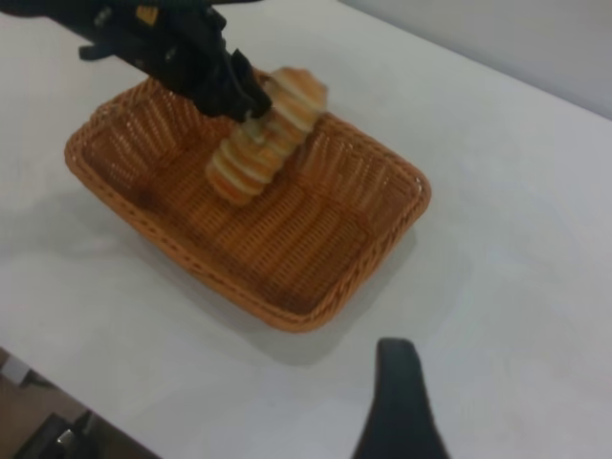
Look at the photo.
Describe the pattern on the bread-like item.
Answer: Alternating golden-brown and pale stripes
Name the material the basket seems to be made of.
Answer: Woven wicker
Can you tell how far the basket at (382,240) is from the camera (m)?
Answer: About 0.496 metres.
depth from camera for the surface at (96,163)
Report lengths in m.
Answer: About 0.550 metres.
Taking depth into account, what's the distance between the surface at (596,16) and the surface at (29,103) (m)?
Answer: About 0.634 metres.
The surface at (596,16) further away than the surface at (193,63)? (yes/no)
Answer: Yes.
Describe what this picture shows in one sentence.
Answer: A black robotic gripper holds a striped, bread-like item over a brown wicker basket on a white table.
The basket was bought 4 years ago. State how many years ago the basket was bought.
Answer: The basket was bought 4 years ago.
